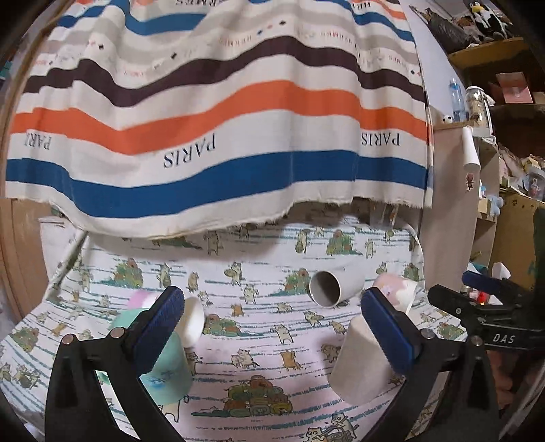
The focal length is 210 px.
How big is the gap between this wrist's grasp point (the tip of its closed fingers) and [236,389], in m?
0.176

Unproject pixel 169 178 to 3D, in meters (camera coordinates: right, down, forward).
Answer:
(-0.192, -0.091, 0.352)

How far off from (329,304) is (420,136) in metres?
0.515

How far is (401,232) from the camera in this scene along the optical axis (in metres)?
0.540

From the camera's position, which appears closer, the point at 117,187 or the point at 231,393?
the point at 231,393

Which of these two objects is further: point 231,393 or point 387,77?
point 387,77

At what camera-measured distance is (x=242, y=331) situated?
31.3 centimetres

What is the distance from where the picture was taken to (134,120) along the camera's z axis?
329 mm

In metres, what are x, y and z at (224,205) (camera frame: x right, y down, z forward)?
(-0.075, -0.035, 0.326)

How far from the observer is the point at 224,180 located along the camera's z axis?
32.1cm

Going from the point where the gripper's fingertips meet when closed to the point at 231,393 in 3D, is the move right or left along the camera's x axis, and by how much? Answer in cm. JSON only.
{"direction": "left", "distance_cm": 4.6}

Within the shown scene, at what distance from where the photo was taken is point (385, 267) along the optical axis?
52.1 cm

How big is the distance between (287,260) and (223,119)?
12.79 inches

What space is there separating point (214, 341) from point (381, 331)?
27.2cm

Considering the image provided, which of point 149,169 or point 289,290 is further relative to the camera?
point 289,290

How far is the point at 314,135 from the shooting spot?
0.398m

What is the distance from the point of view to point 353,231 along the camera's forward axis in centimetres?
49.9

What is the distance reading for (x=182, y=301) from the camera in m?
0.108

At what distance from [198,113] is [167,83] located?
10.7 cm

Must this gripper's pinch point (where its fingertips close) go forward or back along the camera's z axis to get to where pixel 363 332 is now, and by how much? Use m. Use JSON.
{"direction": "forward", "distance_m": 0.038}

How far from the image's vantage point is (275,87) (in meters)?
0.314

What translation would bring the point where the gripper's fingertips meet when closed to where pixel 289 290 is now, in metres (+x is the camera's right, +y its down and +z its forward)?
(0.040, 0.108, 0.328)

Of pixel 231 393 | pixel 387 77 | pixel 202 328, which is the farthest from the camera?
pixel 387 77

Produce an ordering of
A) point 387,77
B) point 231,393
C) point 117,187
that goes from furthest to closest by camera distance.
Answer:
point 387,77, point 117,187, point 231,393

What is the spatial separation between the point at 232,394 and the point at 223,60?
574mm

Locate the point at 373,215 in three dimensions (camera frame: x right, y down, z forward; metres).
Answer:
(0.287, -0.032, 0.540)

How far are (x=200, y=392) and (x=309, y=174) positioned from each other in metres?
0.419
